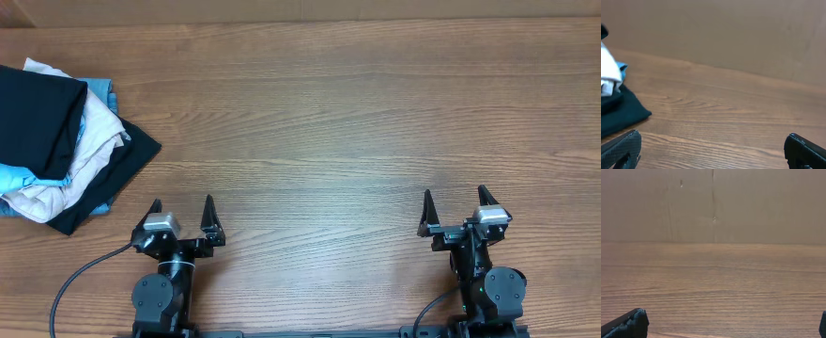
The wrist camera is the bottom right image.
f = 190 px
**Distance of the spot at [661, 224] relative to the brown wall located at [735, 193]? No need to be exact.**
Roughly 27 centimetres.

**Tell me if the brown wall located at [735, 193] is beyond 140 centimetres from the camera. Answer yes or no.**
No.

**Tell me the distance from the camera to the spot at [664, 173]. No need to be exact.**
Roughly 59 centimetres.

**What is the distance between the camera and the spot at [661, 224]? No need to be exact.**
Roughly 66 centimetres.

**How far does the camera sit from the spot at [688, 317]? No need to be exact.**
Roughly 35 centimetres.

